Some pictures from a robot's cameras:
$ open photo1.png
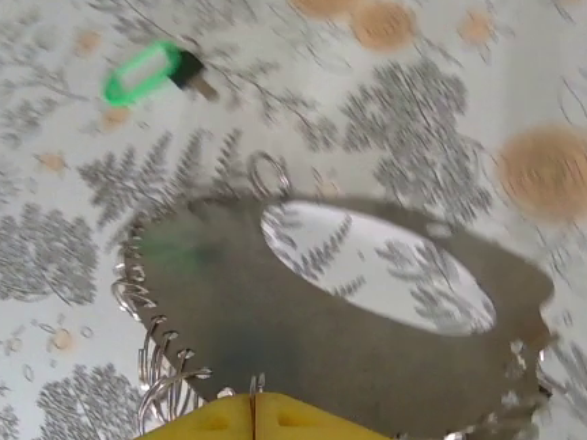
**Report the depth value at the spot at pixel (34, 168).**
Around 28.0 cm.

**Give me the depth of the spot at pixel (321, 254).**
23.3 cm, roughly.

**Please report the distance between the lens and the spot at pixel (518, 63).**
About 24.5 cm.

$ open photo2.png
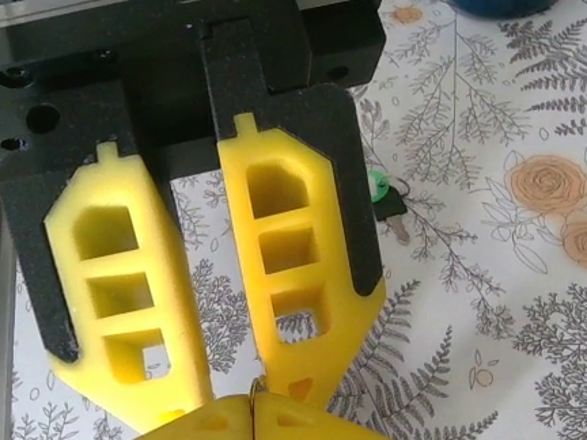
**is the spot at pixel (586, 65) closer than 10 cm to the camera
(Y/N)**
N

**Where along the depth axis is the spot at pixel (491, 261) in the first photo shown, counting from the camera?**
That's 21.9 cm.

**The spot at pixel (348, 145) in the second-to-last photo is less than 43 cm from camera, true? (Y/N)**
Y

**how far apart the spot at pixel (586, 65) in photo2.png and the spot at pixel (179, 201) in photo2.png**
26.8 cm or so.

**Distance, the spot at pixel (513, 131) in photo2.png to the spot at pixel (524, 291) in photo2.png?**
About 10.5 cm.

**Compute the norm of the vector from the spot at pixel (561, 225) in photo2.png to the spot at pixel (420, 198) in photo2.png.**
About 7.2 cm, straight-line.

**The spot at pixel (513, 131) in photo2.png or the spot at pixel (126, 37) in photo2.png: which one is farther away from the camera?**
The spot at pixel (513, 131) in photo2.png, it's more distant.

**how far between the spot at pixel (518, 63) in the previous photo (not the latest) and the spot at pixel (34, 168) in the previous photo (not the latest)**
I get 24.8 cm.

